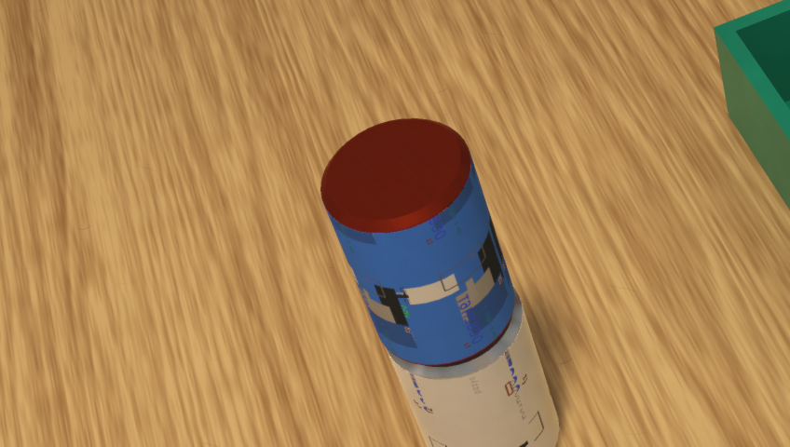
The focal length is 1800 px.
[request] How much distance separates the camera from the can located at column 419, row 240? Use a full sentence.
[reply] The picture puts the can located at column 419, row 240 at a depth of 83.7 cm.
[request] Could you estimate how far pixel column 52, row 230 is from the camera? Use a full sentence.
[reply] Along the camera's viewing axis, pixel column 52, row 230 is 121.7 cm out.
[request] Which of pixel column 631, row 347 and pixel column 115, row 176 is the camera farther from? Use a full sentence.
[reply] Given pixel column 631, row 347 and pixel column 115, row 176, the farther one from the lens is pixel column 115, row 176.
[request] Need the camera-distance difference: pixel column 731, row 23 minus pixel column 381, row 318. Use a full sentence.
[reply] Along the viewing axis, pixel column 731, row 23 lies beyond pixel column 381, row 318 by 18.2 cm.
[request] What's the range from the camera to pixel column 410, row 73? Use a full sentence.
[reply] Along the camera's viewing axis, pixel column 410, row 73 is 123.2 cm out.
